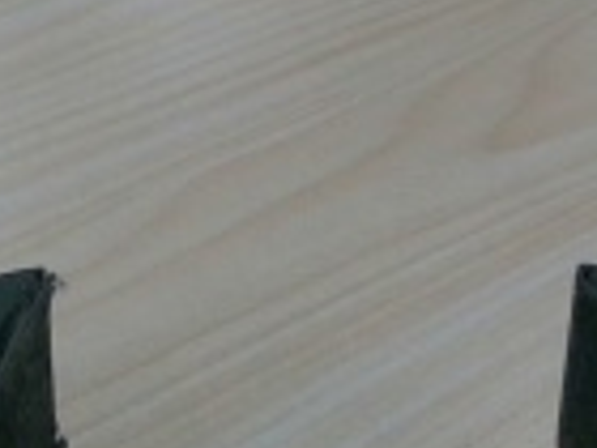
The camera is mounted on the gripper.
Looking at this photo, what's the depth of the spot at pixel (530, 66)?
Around 23.7 centimetres

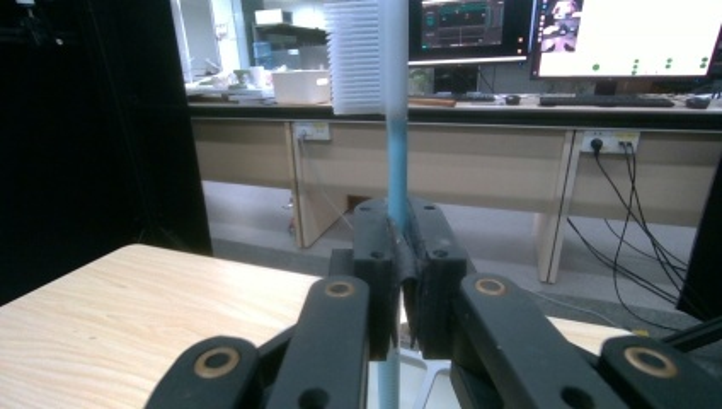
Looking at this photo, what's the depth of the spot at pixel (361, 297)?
Around 7.0 centimetres

